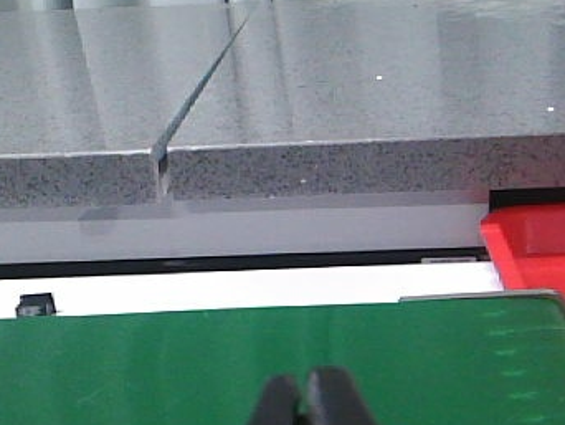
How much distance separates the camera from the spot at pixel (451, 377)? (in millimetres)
331 mm
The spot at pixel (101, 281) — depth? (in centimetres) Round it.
58 cm
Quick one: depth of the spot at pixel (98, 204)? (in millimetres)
558 mm
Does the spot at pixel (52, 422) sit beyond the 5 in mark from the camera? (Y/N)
Y
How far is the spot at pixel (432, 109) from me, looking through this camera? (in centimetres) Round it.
58 cm
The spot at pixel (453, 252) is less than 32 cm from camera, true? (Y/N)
N
